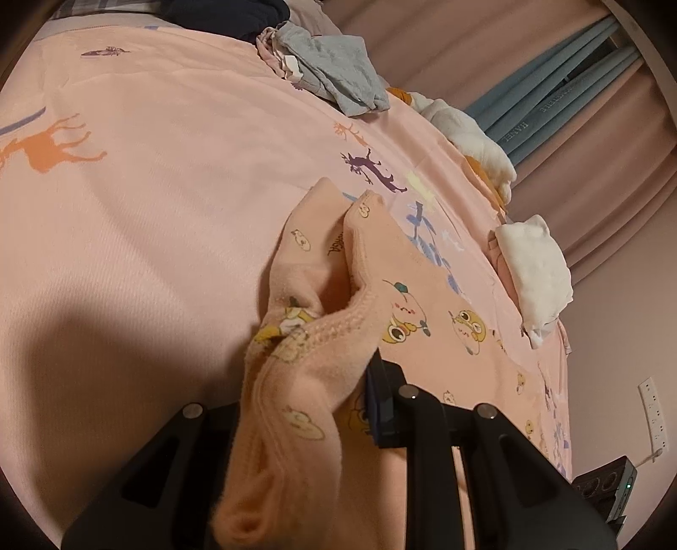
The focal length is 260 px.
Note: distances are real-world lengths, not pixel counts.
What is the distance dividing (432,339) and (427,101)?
3.425ft

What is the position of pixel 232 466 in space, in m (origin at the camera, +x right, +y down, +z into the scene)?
(-0.031, 0.054, 0.056)

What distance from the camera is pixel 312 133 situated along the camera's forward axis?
243 millimetres

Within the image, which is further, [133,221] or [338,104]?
[338,104]

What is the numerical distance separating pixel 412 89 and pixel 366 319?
4.444 feet

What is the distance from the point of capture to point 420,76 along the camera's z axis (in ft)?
3.095

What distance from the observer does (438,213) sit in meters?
0.408

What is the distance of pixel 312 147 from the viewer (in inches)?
8.75

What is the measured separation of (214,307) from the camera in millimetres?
88

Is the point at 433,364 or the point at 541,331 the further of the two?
the point at 541,331

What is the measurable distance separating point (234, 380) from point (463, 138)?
81.3cm

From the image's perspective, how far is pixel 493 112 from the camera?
90.9cm

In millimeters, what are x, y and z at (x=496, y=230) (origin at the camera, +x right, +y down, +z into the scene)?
(355, -109, 500)

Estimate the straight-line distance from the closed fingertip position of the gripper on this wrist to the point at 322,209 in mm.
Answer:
85

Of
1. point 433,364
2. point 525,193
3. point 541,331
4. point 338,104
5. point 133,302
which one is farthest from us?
point 525,193

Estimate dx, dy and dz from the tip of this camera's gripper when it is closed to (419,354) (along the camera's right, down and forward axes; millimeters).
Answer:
(47, 9, 10)

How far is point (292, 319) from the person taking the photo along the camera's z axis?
0.092m

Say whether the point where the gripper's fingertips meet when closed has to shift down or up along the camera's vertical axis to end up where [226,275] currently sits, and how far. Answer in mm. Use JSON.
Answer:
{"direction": "up", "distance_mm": 36}

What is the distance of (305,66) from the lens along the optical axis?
32.5 cm

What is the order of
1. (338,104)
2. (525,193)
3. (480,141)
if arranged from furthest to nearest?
1. (525,193)
2. (480,141)
3. (338,104)

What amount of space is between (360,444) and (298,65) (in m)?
0.479

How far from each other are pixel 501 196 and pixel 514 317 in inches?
16.50

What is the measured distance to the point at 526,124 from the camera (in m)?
0.861

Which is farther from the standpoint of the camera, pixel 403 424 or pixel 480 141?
pixel 480 141

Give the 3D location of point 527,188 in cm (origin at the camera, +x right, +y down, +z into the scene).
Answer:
(100.6, -48.4, 105.6)

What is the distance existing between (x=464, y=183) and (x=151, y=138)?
1.977 ft

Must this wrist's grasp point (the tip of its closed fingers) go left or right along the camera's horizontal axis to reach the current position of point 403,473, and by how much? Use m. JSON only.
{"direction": "right", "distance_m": 0.030}
